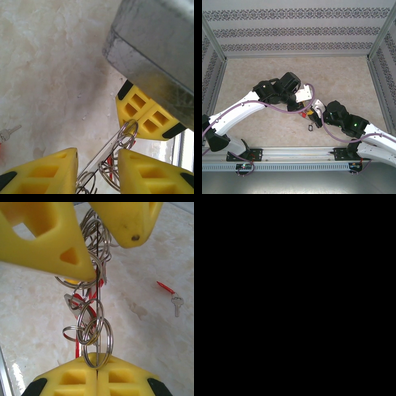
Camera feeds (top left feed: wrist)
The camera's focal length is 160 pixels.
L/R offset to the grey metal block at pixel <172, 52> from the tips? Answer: right: 1.7cm
